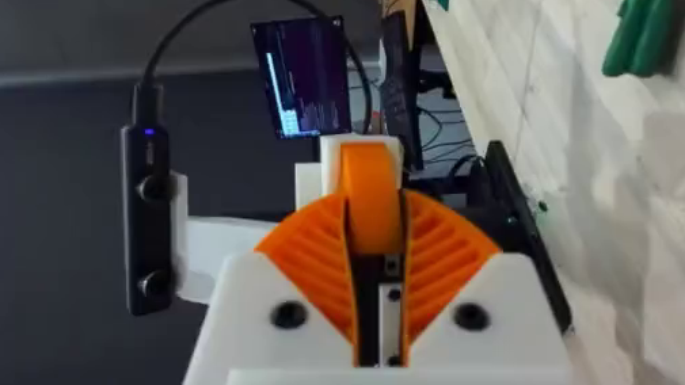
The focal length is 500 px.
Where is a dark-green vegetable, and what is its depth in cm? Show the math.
Position in the image: (647, 6)
Endpoints: (621, 1), (682, 18)
Apparent size = sqrt((682 - 621)**2 + (18 - 1)**2) = 63 px
Real size ~ 3.1 cm
Distance from the camera = focal length * real size / apparent size = 500 * 3.1 / 63 = 24.6 cm
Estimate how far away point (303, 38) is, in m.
2.09
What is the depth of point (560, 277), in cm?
39.4
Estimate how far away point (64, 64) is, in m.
3.30
